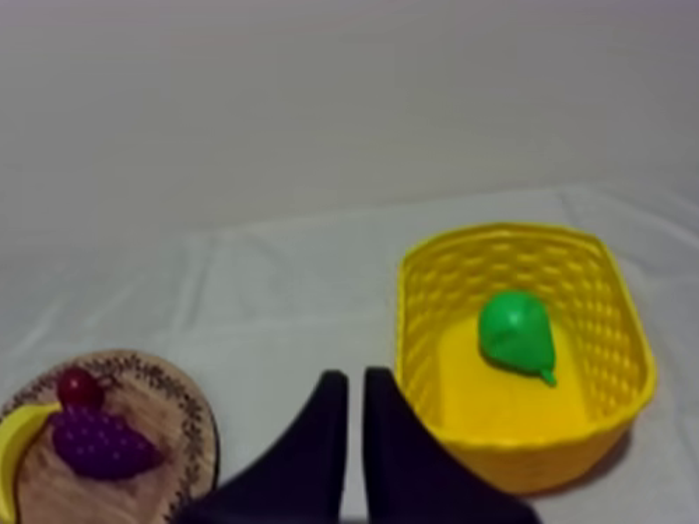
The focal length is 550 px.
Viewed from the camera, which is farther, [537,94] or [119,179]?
[119,179]

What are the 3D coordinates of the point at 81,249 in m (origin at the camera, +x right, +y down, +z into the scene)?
(-0.386, -0.018, 0.716)

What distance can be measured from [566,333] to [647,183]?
0.309m

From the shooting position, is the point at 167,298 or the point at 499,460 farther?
the point at 167,298

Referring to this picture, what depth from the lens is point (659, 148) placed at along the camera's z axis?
0.622 m

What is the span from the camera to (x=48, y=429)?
0.475 metres

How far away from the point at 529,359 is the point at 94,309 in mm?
495

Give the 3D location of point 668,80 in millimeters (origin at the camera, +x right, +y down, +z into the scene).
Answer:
(398, -230, 569)

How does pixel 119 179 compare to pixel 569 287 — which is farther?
pixel 119 179

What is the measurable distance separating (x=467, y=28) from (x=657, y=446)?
1.524 feet

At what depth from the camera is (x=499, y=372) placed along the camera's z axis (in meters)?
0.456

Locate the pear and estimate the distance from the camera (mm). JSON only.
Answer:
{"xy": [515, 334], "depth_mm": 430}

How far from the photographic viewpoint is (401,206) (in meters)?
0.670

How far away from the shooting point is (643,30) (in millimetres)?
537

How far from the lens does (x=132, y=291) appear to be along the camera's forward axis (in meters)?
0.628

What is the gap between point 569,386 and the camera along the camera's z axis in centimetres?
43.0

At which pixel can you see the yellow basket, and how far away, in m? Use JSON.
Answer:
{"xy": [564, 452], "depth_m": 0.300}

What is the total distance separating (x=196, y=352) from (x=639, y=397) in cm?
41.1

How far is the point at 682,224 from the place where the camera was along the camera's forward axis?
1.855 feet
